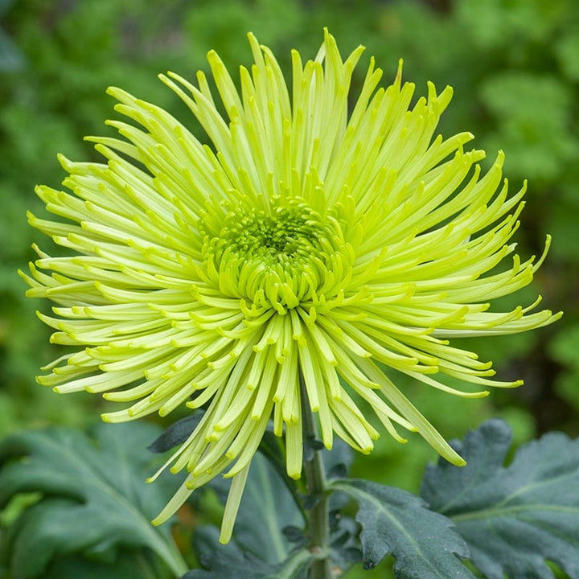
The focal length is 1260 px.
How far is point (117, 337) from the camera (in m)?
0.310
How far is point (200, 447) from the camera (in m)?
0.300
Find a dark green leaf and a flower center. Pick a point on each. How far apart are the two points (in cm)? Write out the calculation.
Dark green leaf: pixel (404, 533), depth ≈ 32.4 cm
Flower center: pixel (273, 252), depth ≈ 33.3 cm
Gap in the image plane ≈ 8.0 cm
Depth gap = 33.3 - 32.4 = 0.9 cm
Distance = sqrt(gap in the image plane^2 + depth gap^2) = sqrt(8.0^2 + 0.9^2) = 8.1 cm
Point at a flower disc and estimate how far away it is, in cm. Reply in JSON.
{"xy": [280, 261], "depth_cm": 33.1}
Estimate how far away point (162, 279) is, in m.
0.314
